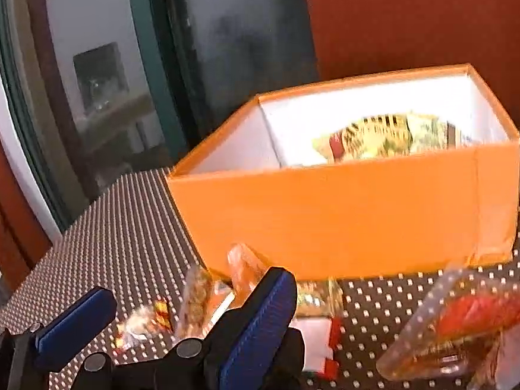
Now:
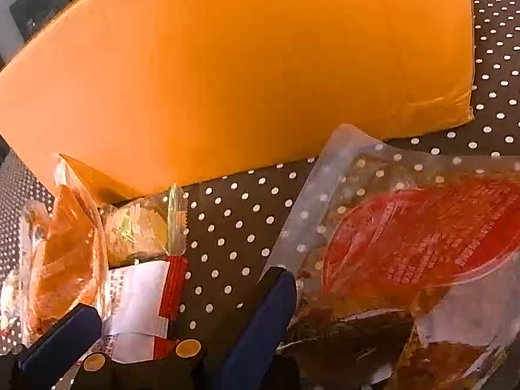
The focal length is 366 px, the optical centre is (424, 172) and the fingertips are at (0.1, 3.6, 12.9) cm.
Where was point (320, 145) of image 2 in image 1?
[427, 267]
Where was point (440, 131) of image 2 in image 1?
[494, 264]
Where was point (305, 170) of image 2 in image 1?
[418, 280]
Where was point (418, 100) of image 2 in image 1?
[485, 247]
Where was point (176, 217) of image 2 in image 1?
[336, 296]
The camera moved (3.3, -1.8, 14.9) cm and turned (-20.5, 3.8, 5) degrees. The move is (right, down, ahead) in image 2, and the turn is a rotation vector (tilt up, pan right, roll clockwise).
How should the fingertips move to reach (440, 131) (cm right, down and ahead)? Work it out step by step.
In image 1: (494, 264)
Lens distortion: too large to triangulate
Depth by eye ≈ 16.9 cm
Right of the camera = (x − centre x) × depth / focal length = (440 − 424) × 16.9 / 366 = 0.7 cm
Down from the camera = (y − centre y) × depth / focal length = (131 − 172) × 16.9 / 366 = -1.9 cm
Offset = (right, down, depth) − fingertips = (0.7, -1.9, 16.9) − (0.1, 3.6, 12.9) = (0.6, -5.5, 4.0) cm
Would the fingertips close on that exact spot? no
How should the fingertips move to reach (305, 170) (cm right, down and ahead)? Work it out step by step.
In image 1: (418, 280)
Lens distortion: small
Corrected for the turn = (418, 280) rotated by (20.5, -3.8, -5) degrees = (398, 147)
Disparity in x = 398 − 305 = 93 px
Pixels from centre = 398 − 424 = -26 px
Depth = (focal length × move right − pixels from centre × move ahead) / disparity = (366 × 3.3 − (-26) × 14.9) / 93 = (1207.8 − (-387.4)) / 93 = 1595.2 / 93 = 17.2 cm
Right of the camera ≈ -5.8 cm
Down from the camera ≈ -0.1 cm
Offset = (right, down, depth) − fingertips = (-5.8, -0.1, 17.2) − (0.1, 3.6, 12.9) = (-5.9, -3.7, 4.3) cm
Would the fingertips close on that exact spot? no
